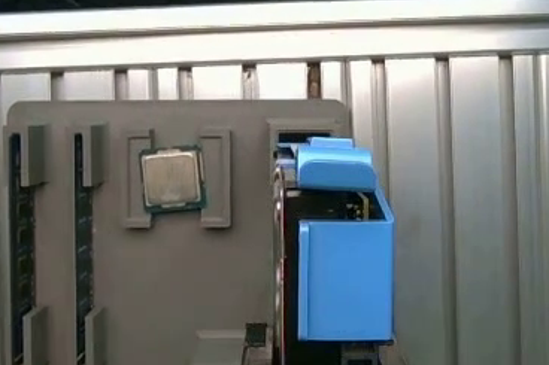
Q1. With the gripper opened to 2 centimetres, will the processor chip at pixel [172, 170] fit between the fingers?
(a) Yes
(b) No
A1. (b) No

